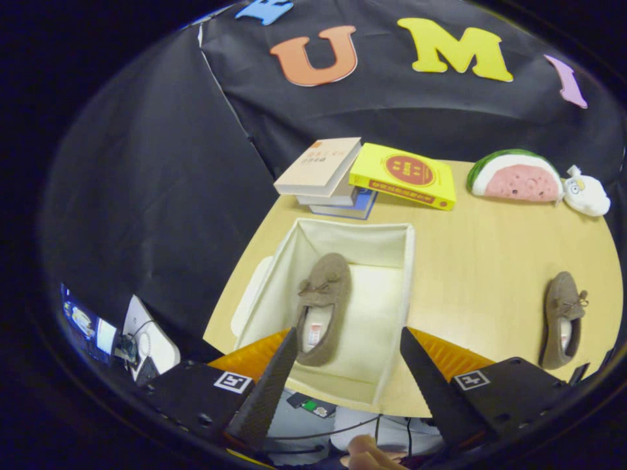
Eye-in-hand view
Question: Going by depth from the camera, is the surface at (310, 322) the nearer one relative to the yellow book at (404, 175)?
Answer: yep

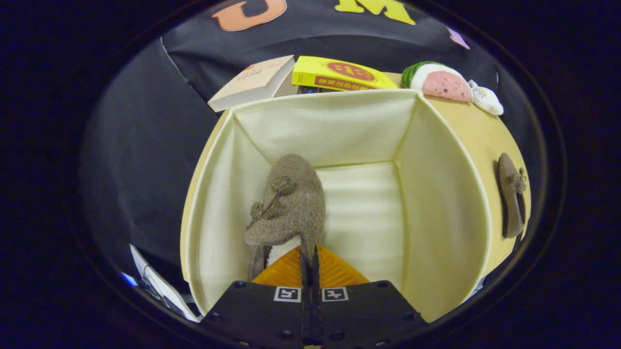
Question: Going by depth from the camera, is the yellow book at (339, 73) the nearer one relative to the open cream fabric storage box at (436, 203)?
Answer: nope

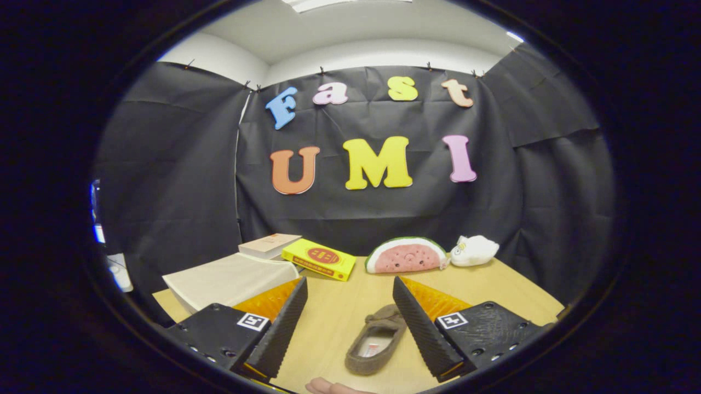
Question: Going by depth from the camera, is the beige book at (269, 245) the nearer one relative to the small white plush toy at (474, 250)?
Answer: nope

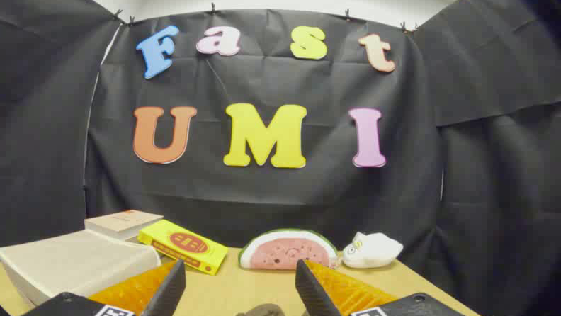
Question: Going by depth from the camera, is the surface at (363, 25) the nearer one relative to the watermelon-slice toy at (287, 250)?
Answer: nope

